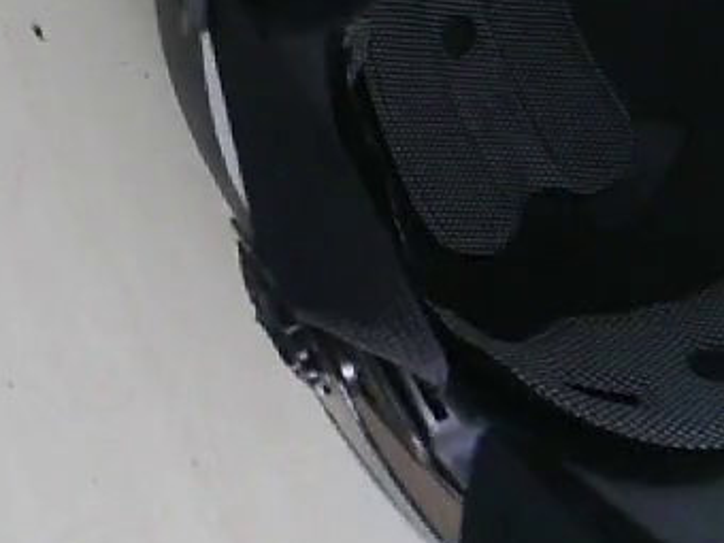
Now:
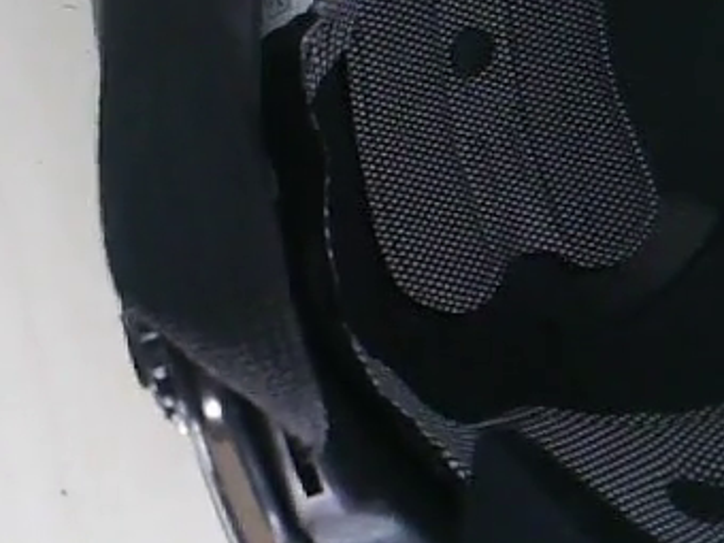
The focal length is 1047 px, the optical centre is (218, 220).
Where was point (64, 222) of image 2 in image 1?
[151, 241]
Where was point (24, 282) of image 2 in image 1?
[128, 296]
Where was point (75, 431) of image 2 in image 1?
[191, 409]
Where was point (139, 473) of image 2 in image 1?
[248, 434]
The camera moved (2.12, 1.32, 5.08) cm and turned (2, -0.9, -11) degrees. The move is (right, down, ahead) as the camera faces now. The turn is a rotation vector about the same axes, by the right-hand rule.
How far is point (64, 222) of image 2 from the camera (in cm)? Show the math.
Match in image 1: (151, 241)
Lens distortion: small
Without the rotation = (151, 241) rotated by (-2, 0.9, 11) degrees = (161, 266)
Disparity in x = 161 - 64 = 97 px
Pixels from centre = 161 - 218 = -57 px
Depth = (focal length * move right - pixels from centre * move ahead) / disparity = (1047 * 2.12 - (-57) * 5.08) / 97 = (2219.64 - (-289.56)) / 97 = 2509.2 / 97 = 25.9 cm
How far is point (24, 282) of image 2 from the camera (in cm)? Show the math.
Match in image 1: (128, 296)
Lens distortion: small
Without the rotation = (128, 296) rotated by (-2, 0.9, 11) degrees = (128, 315)
Disparity in x = 128 - 24 = 104 px
Pixels from centre = 128 - 218 = -90 px
Depth = (focal length * move right - pixels from centre * move ahead) / disparity = (1047 * 2.12 - (-90) * 5.08) / 104 = (2219.64 - (-457.2)) / 104 = 2676.84 / 104 = 25.7 cm
